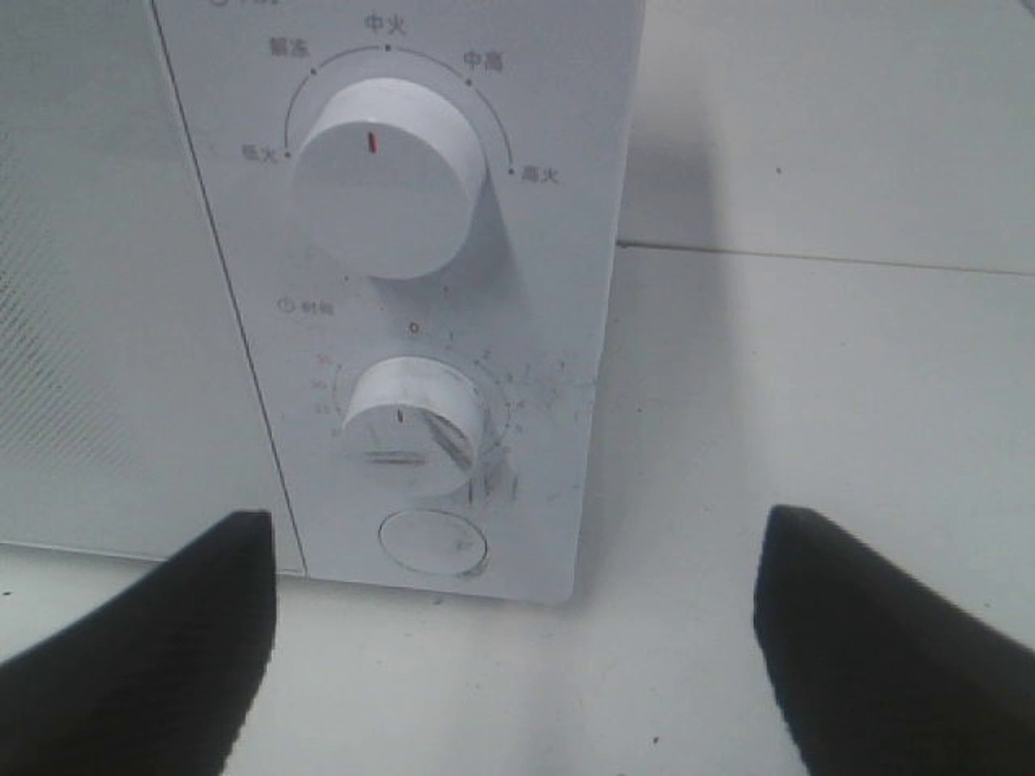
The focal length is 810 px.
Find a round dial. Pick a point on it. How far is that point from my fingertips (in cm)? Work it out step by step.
Where the fingertips would meet: pixel (518, 566), depth ~ 12.0 cm
Round dial: pixel (390, 162), depth ~ 15.3 cm
Forward = object depth - fingertip depth = 15.3 - 12.0 = 3.3 cm
Right of the fingertips ~ -2.4 cm
Down from the fingertips ~ -6.8 cm
Total distance = sqrt(forward**2 + right**2 + down**2) = sqrt(3.3**2 + (-2.4)**2 + (-6.8)**2) = 7.9 cm
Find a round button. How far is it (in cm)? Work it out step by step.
Location: (437, 542)
Opposite edges: (382, 543), (485, 543)
Size in the image = 485 - 382 = 103 px
Physical size ~ 3.4 cm
Depth = focal length * physical size / size in the image = 810 * 3.4 / 103 = 26.7 cm
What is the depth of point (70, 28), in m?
0.16
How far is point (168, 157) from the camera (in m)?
0.18
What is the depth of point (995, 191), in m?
0.53
